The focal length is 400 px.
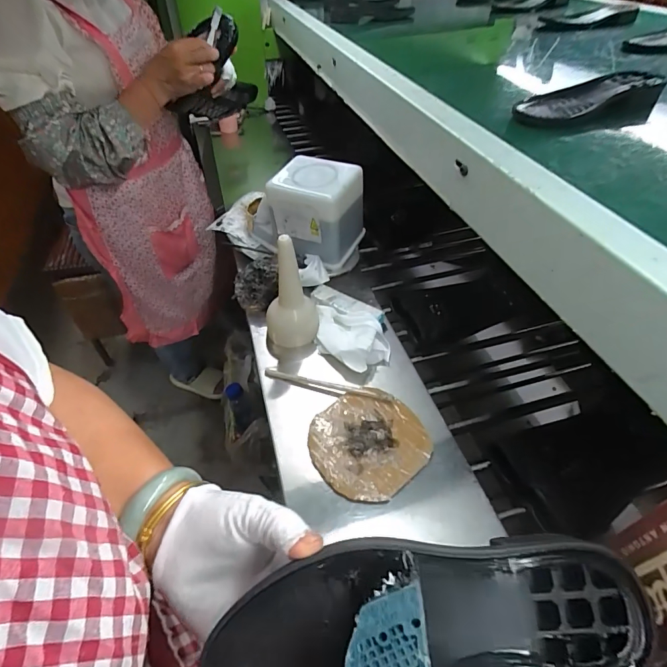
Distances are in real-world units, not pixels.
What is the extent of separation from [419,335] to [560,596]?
525mm

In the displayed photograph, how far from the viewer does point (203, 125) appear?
1.295 meters

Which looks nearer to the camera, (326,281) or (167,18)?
(326,281)

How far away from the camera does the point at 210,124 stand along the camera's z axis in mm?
1269

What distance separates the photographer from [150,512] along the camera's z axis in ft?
0.898

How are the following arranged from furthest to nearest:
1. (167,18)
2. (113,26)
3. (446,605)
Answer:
(167,18)
(113,26)
(446,605)

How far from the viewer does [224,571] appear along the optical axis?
9.84 inches

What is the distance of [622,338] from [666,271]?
58mm

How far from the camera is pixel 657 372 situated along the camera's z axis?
30.1 cm

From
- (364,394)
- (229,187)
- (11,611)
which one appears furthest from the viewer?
(229,187)

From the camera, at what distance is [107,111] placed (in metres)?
0.623

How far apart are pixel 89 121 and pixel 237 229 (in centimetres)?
33.4

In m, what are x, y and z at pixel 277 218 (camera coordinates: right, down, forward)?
(-0.113, -0.226, 0.764)

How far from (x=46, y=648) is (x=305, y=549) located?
121 mm

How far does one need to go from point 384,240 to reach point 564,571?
792 mm

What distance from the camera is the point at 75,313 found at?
1.305 m

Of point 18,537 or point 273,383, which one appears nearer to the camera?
point 18,537

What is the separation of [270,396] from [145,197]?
19.94 inches

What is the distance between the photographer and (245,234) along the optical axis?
85.5 centimetres

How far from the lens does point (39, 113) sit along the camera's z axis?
59.3 centimetres

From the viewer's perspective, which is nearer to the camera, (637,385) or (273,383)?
(637,385)

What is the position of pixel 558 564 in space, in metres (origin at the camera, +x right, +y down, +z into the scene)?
(0.112, 0.114, 0.222)

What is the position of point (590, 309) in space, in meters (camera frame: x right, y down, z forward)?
(0.206, -0.022, 0.342)
